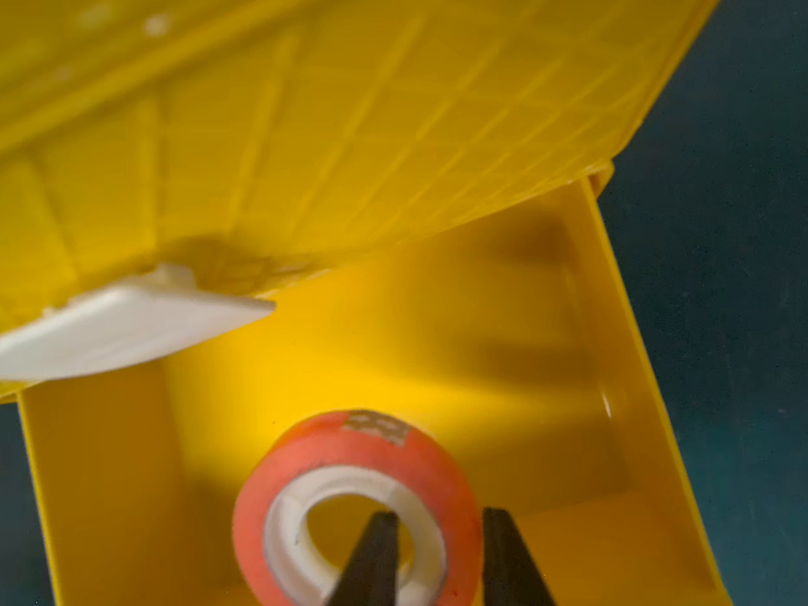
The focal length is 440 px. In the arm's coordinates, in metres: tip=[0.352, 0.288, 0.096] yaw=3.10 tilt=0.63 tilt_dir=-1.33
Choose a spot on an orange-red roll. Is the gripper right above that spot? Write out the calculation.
Orange-red roll: at (352, 453)
Spot straight below the gripper: (428, 543)
Error right in the picture ≈ -0.012 m
Error up in the picture ≈ 0.020 m
Picture right, in the arm's axes = (cos(yaw), sin(yaw)) = (cos(3.10), sin(3.10)) = (-0.999, 0.042)
Picture up, in the arm's axes = (-sin(yaw), cos(yaw)) = (-0.042, -0.999)
Move = error right · picture right + error up · picture up = -0.012 · (-0.999, 0.042) + 0.020 · (-0.042, -0.999) = (0.011, -0.020) m
Target = tip + move = (0.352, 0.288) + (0.011, -0.020) = (0.363, 0.268) m
Distance to move = √(0.011² + (-0.020)²) = 0.023 m
Lined up (within 0.02 m)? 0.023 ≥ 0.02, so no
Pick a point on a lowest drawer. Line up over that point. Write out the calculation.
Lowest drawer: at (103, 520)
Spot straight below the gripper: (428, 543)
Error right in the picture ≈ -0.119 m
Error up in the picture ≈ -0.015 m (measured parallel to the ground, though from here the point appears above the landing spot)
Picture right, in the arm's axes = (cos(yaw), sin(yaw)) = (cos(3.10), sin(3.10)) = (-0.999, 0.042)
Picture up, in the arm's axes = (-sin(yaw), cos(yaw)) = (-0.042, -0.999)
Move = error right · picture right + error up · picture up = -0.119 · (-0.999, 0.042) + (-0.015) · (-0.042, -0.999) = (0.120, 0.010) m
Target = tip + move = (0.352, 0.288) + (0.120, 0.010) = (0.472, 0.298) m
Distance to move = √(0.120² + 0.010²) = 0.120 m
Lined up before the move (within 0.02 m)? 0.120 ≥ 0.02, so no
